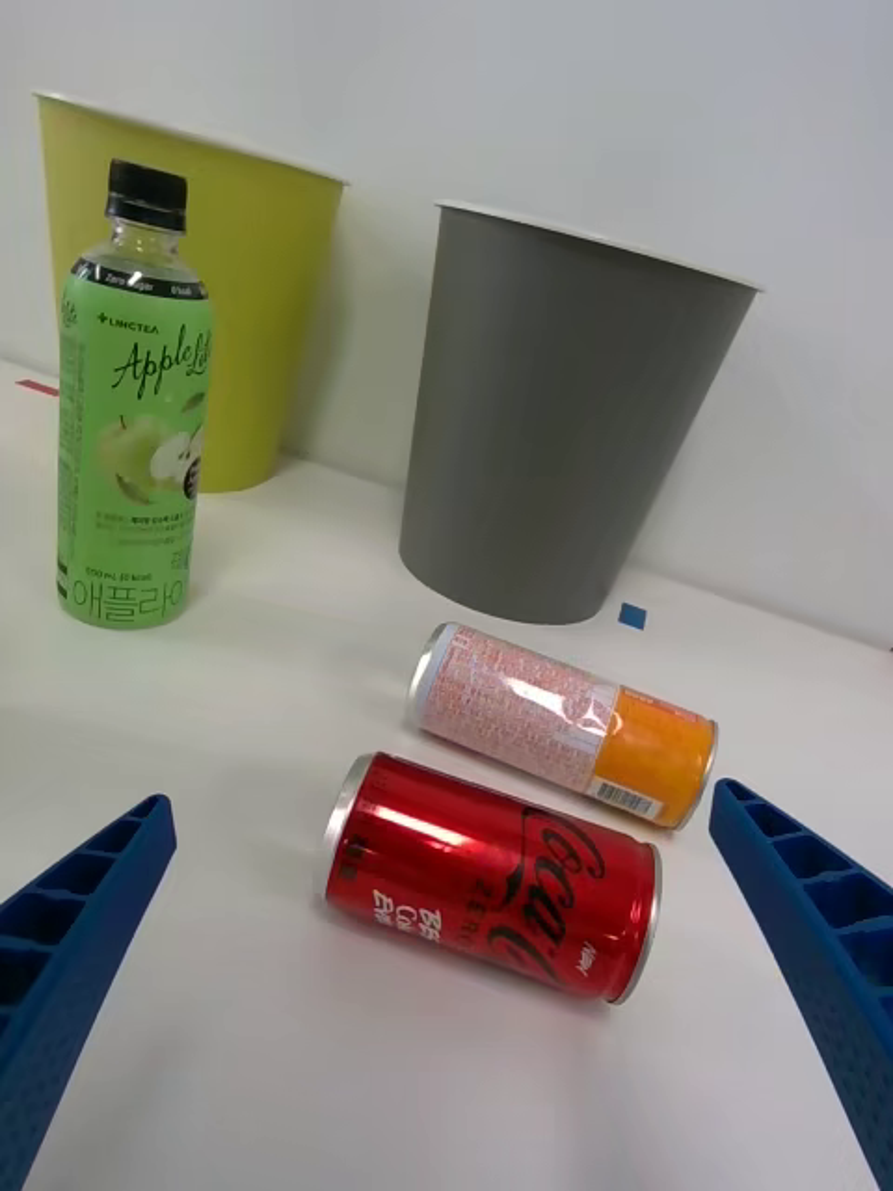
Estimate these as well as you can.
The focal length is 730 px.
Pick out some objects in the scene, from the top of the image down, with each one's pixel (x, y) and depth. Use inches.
1. yellow bucket: [259, 227], 18.1 in
2. green plastic bottle: [136, 321], 11.8 in
3. gray bucket: [564, 374], 15.6 in
4. orange and white can: [635, 752], 12.1 in
5. red soda can: [568, 903], 8.7 in

